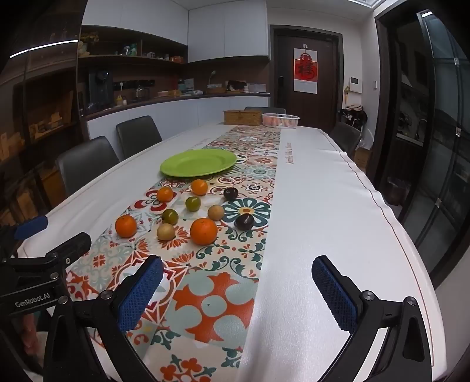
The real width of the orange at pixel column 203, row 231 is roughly 0.04 meters.
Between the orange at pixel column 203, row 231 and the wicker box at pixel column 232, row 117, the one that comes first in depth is the orange.
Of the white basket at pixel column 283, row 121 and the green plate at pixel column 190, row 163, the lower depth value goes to the green plate.
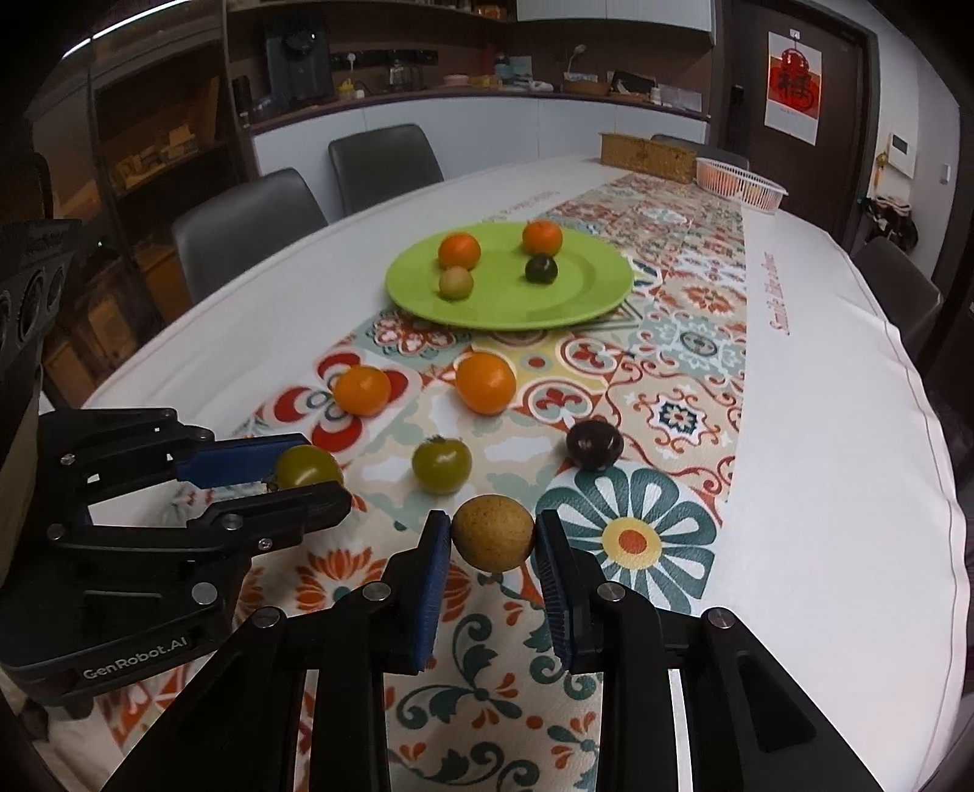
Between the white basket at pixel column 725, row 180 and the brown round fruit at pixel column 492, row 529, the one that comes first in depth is the brown round fruit.
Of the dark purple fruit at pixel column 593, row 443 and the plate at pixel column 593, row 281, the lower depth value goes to the dark purple fruit.
